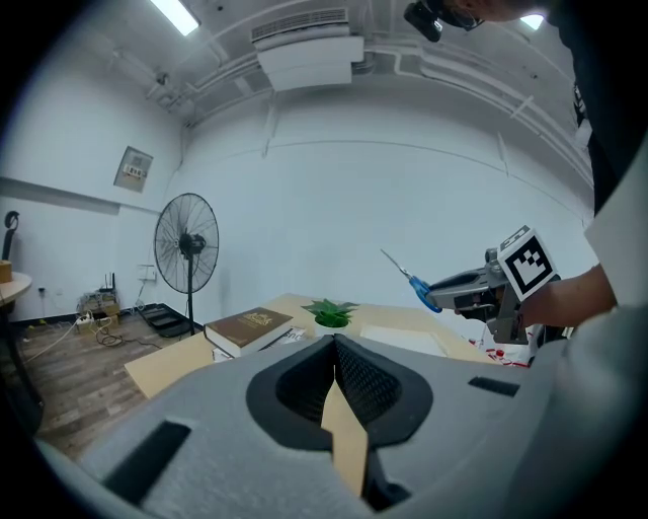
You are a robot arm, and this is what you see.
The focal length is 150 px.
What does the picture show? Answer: A fisheye view over a gripper's dark jaws shows a table with a thick book and a potted plant, a black fan behind it, and a person on the right using another gripper to hold blue-handled scissors.
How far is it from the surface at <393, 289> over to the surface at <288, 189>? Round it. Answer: 1.20m
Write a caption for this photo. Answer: A gripper's view of a table in a white-walled room, with a second hand-held gripper at work nearby.
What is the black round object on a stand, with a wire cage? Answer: A pedestal fan
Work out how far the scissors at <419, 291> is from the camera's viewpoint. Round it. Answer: 0.23m
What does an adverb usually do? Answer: An adverb usually modifies a verb, an adjective or another adverb.
